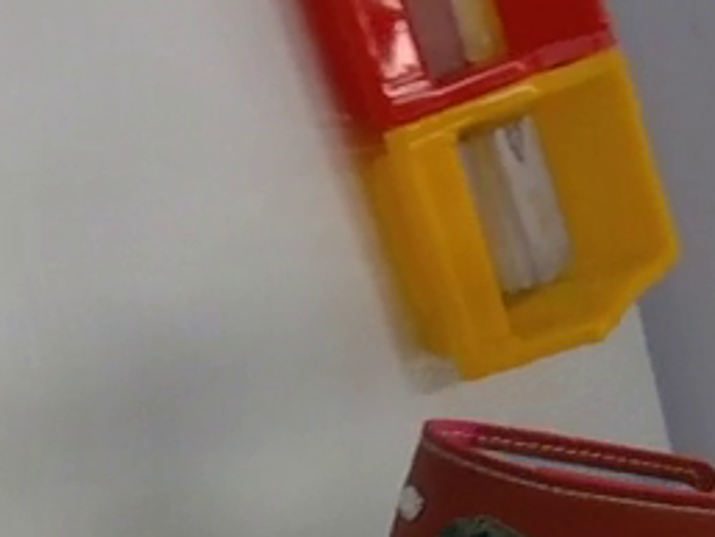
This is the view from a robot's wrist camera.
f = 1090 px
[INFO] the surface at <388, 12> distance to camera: 50.1 cm
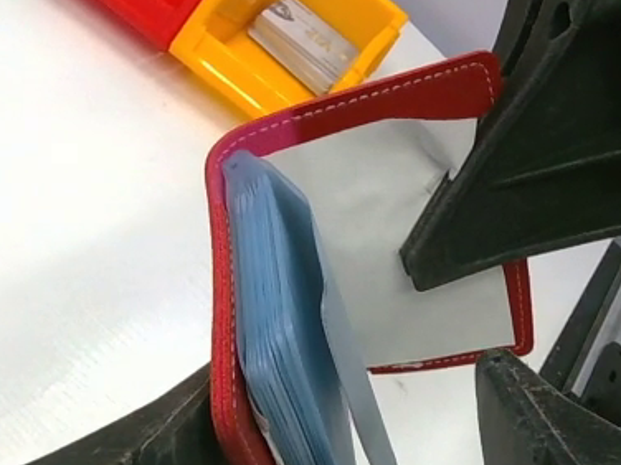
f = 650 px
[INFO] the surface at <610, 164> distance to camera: 17.7 cm
